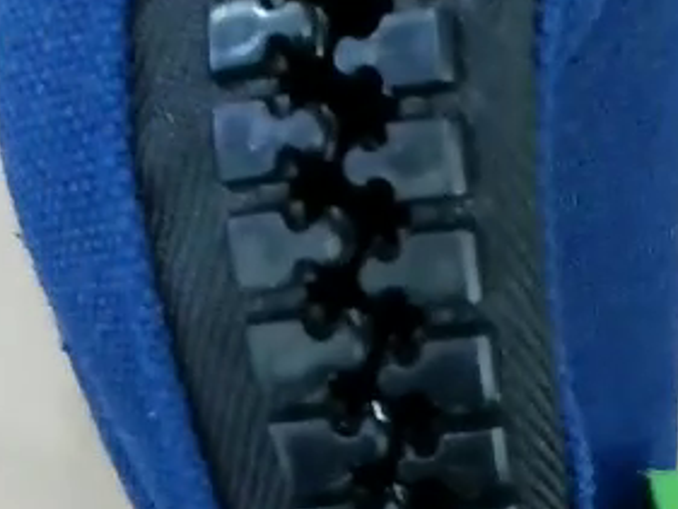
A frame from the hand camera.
Depth estimate for the spot at pixel (37, 126), please. Report lengths in inches. A rough figure will do. Answer in JSON. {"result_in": 3}
Depth estimate for the spot at pixel (13, 302), please. Report lengths in inches. A rough figure will do. Answer in JSON. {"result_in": 7}
Depth estimate for the spot at pixel (541, 370), please. Report lengths in inches. A rough figure will do. Answer in JSON. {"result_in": 3}
